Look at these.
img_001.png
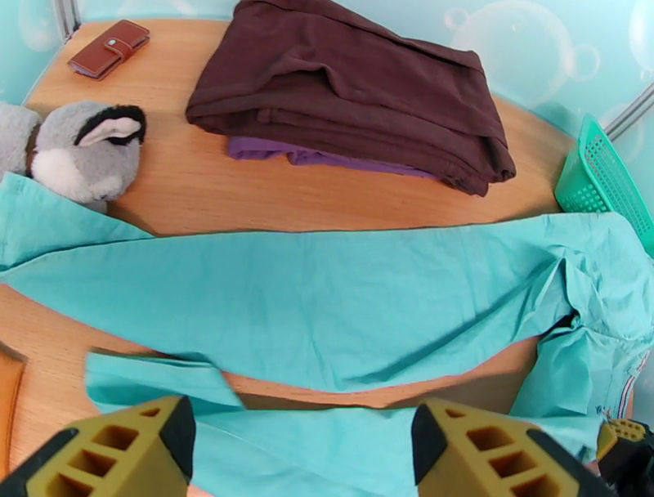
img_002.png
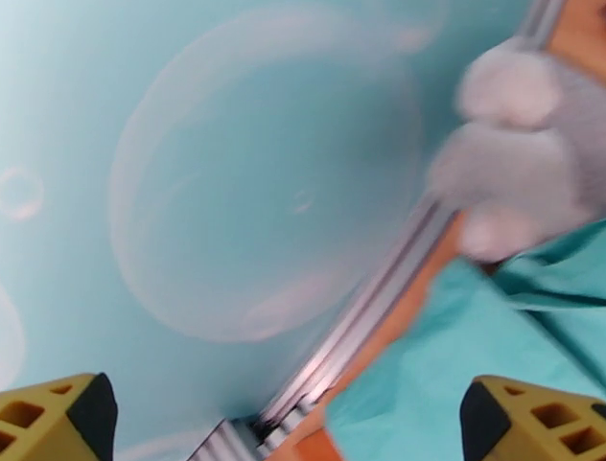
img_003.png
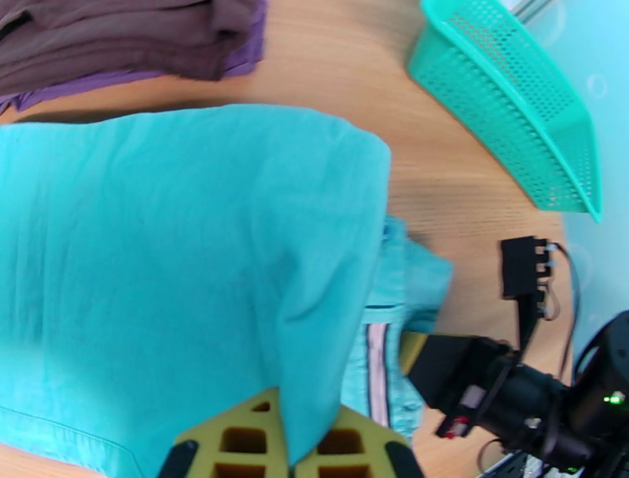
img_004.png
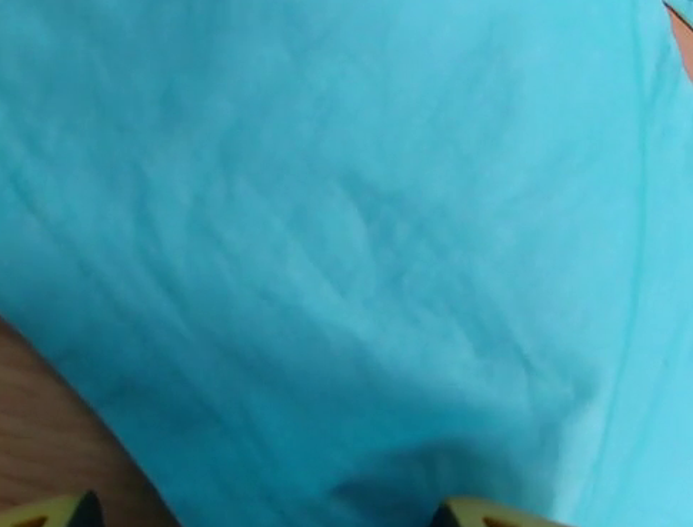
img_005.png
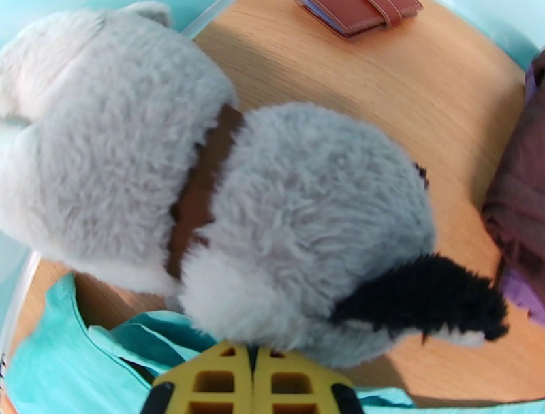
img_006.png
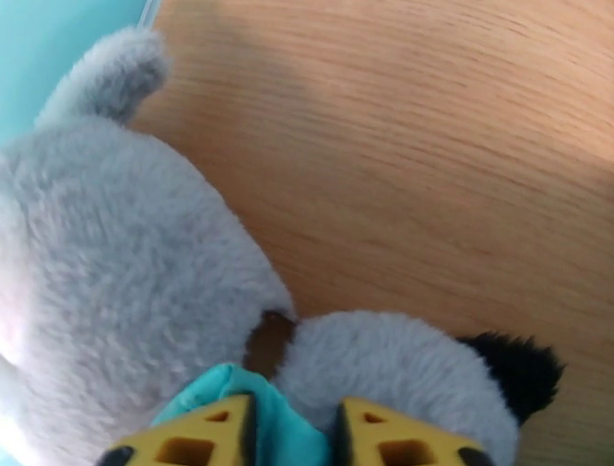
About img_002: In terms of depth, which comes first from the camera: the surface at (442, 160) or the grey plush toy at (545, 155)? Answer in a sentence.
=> Checking the surface at (442, 160) against the grey plush toy at (545, 155), the one with less depth is the grey plush toy at (545, 155).
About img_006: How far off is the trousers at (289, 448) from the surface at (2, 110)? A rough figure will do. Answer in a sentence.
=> The distance from the surface at (2, 110) to the trousers at (289, 448) is 24 centimeters.
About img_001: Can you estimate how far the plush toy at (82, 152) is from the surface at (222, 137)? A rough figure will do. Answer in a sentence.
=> The surface at (222, 137) and the plush toy at (82, 152) are 16 centimeters apart.
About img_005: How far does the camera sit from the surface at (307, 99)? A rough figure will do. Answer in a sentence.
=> The camera sees the surface at (307, 99) at a depth of 18 centimeters.
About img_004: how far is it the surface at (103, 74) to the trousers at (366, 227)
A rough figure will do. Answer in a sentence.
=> The real-world distance between the surface at (103, 74) and the trousers at (366, 227) is approximately 6 centimeters.
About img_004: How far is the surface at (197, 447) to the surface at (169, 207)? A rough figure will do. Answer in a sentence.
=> Taking depth into account, the surface at (197, 447) and the surface at (169, 207) are 4 centimeters apart.
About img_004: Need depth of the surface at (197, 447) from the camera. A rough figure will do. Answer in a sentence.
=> From the lens, the surface at (197, 447) is about 10 centimeters away.
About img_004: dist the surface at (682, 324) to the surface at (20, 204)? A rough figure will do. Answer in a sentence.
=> Measured in 3D, the distance from the surface at (682, 324) to the surface at (20, 204) is 20 centimeters.
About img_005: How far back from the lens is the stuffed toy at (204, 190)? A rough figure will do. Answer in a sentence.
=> The scene depth at the stuffed toy at (204, 190) is 8 centimeters.
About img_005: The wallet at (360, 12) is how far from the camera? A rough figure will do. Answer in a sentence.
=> In camera coordinates, the wallet at (360, 12) has a depth of 18 centimeters.
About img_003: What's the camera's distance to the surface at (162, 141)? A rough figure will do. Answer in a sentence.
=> The range from the camera to the surface at (162, 141) is 20 centimeters.
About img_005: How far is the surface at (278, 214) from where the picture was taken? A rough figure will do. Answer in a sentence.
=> Measured from the camera, the surface at (278, 214) is 7 centimeters away.
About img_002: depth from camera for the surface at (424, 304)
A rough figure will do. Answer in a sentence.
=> The camera sees the surface at (424, 304) at a depth of 31 centimeters.
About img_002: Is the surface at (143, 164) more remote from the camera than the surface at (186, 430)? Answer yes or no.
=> no
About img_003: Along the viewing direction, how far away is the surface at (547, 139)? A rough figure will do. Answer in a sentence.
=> From the lens, the surface at (547, 139) is about 25 centimeters away.
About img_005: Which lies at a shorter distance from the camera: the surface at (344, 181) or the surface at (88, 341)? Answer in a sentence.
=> Of the surface at (344, 181) and the surface at (88, 341), the lower depth value goes to the surface at (344, 181).
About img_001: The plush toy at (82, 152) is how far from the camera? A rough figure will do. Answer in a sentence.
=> The plush toy at (82, 152) appears at a camera distance of 21 centimeters.
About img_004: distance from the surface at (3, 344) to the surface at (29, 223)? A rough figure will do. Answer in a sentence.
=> Between the surface at (3, 344) and the surface at (29, 223), the distance is 2 centimeters.
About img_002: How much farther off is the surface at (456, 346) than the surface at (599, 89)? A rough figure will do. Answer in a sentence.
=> Relative to the surface at (599, 89), the surface at (456, 346) is further back by 10 centimeters.
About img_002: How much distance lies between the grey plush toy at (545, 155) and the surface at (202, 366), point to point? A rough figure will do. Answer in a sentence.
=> The estimated distance from the surface at (202, 366) to the grey plush toy at (545, 155) is 32 centimeters.
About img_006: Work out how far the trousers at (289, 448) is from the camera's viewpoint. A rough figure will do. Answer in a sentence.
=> The picture puts the trousers at (289, 448) at a depth of 8 centimeters.
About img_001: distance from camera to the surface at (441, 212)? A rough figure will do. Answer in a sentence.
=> The surface at (441, 212) appears at a camera distance of 37 centimeters.
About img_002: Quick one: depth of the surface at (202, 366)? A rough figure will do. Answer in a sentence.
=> The estimated depth of the surface at (202, 366) from the camera is 34 centimeters.
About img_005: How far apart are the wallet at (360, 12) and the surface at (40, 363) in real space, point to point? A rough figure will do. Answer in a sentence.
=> The distance of the wallet at (360, 12) from the surface at (40, 363) is about 38 centimeters.
